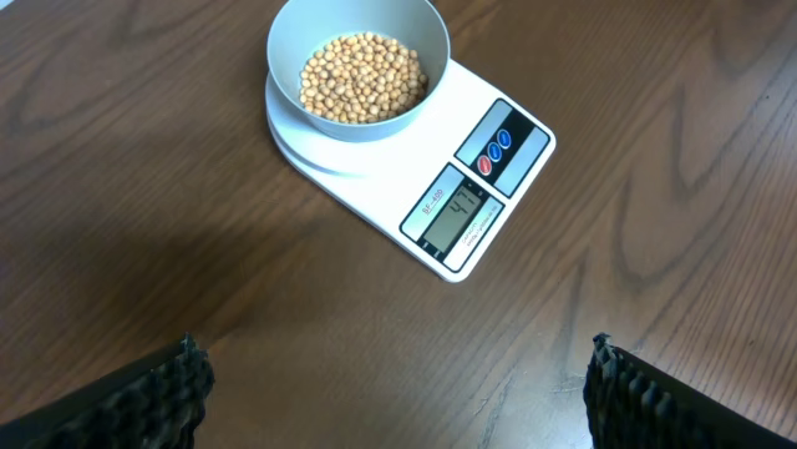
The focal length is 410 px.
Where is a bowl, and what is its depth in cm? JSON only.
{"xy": [311, 20], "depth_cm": 29.2}
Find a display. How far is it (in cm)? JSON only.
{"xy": [455, 216], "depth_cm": 30.6}
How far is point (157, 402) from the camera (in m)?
0.080
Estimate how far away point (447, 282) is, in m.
0.309
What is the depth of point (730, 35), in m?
0.394
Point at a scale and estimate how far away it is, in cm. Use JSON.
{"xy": [432, 182], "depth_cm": 30.8}
